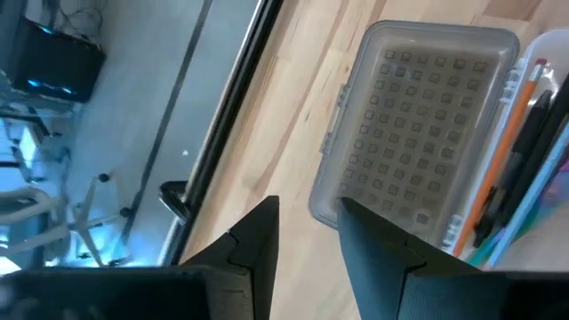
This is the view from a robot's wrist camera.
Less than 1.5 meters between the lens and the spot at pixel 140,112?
no
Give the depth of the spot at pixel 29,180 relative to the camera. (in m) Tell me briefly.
Somewhere near 2.95 meters.
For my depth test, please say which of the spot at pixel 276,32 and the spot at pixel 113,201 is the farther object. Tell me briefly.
The spot at pixel 113,201, I'd say.
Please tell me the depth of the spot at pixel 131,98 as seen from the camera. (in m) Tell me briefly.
That's 2.23 meters.
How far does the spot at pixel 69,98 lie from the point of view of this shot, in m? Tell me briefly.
Around 2.44 meters.
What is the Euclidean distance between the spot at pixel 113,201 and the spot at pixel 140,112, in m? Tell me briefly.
0.74 meters or so.
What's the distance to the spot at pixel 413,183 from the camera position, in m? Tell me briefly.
It's roughly 0.29 meters from the lens.
